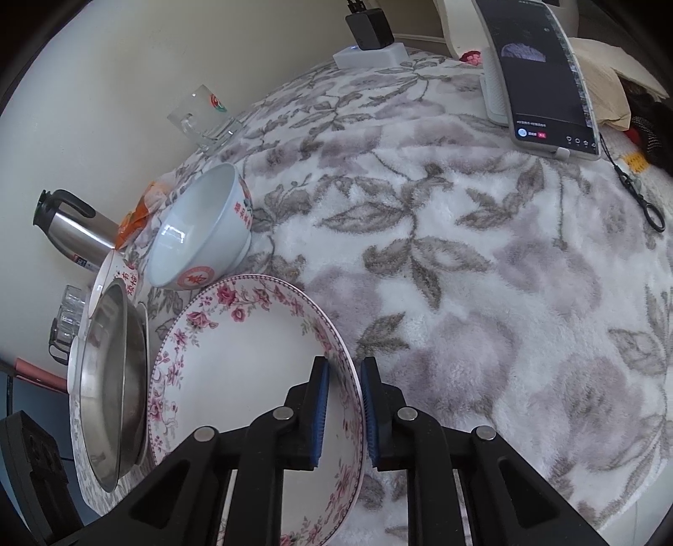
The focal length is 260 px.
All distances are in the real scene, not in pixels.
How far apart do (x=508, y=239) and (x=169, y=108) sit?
2.061 ft

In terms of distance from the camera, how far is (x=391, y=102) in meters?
0.206

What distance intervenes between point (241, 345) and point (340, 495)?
0.114 meters

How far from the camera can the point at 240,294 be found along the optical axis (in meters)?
0.160

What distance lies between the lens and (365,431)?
3.47 inches

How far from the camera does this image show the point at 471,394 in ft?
0.337

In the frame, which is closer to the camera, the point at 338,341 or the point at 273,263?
the point at 338,341

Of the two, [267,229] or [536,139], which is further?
[267,229]

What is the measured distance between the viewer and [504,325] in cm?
10.6

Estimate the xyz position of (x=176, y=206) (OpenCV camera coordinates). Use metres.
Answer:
(-0.159, -0.087, 0.201)

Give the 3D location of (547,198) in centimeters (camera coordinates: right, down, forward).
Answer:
(12.7, -6.1, 11.3)

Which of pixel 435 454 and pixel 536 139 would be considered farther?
pixel 536 139

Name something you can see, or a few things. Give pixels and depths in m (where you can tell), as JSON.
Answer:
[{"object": "glass mug", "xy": [202, 114]}, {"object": "steel thermos", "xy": [74, 229]}, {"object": "phone", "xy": [543, 72]}, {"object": "flower-patterned tabletop", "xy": [484, 294], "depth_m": 0.115}, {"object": "white bowl", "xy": [204, 233]}]

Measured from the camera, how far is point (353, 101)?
23.4cm

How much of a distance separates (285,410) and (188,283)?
12.5 cm

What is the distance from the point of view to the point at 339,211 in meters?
0.172

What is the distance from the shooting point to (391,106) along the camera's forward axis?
0.664 feet

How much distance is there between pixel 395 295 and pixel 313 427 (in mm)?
83
